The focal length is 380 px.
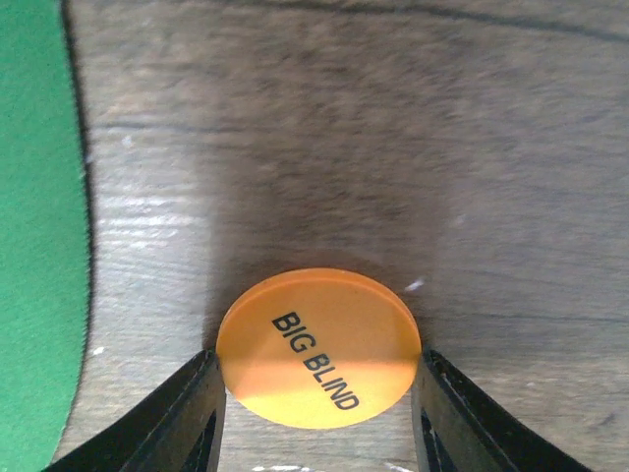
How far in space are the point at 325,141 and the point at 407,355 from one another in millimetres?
52

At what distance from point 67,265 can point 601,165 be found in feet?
0.355

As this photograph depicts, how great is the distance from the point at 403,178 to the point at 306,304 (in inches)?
1.29

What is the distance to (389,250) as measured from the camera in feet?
0.264

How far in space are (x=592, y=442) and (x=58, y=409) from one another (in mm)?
150

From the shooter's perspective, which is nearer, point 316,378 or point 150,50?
point 150,50

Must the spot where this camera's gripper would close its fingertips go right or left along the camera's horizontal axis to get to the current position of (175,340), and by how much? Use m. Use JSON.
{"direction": "left", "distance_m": 0.035}

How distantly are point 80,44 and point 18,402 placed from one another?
0.093 m

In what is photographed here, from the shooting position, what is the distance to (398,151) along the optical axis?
0.070 metres

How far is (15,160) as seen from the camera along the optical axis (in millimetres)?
69

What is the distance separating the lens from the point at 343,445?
111mm

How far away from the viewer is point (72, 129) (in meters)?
0.067

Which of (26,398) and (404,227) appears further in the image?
(26,398)

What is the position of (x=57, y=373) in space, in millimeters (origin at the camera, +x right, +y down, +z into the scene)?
(-64, 34, 95)

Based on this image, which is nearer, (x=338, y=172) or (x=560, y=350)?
(x=338, y=172)

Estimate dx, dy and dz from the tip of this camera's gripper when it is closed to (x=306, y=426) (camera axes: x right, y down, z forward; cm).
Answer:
(-0.3, 1.5, 0.4)

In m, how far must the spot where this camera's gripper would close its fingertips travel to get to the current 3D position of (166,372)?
0.039

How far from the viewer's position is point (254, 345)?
0.283 ft

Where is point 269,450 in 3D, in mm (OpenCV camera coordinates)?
(-13, 64, 112)

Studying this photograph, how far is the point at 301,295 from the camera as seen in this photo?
0.265ft

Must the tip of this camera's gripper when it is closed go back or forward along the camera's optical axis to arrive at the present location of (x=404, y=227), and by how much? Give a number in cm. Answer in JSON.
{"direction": "back", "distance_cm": 1.7}

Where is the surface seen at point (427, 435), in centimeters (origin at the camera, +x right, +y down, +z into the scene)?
(2.0, 3.4, 6.5)

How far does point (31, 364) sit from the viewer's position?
0.093 metres

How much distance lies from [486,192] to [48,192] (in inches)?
3.31

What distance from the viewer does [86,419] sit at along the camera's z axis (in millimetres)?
106
